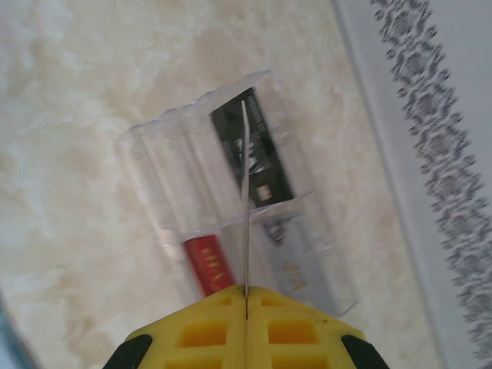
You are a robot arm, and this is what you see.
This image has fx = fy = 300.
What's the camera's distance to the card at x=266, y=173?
I'd say 22.7 cm.
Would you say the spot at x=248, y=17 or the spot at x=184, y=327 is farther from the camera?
The spot at x=248, y=17 is farther.
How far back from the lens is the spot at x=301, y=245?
Roughly 22.3 cm.
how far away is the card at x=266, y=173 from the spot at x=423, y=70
About 33.5 cm apart.
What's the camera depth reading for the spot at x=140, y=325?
The camera is 24.5 cm from the spot at x=140, y=325.
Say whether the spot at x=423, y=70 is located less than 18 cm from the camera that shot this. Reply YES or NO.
NO
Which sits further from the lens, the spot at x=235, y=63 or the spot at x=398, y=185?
The spot at x=398, y=185 is further away.
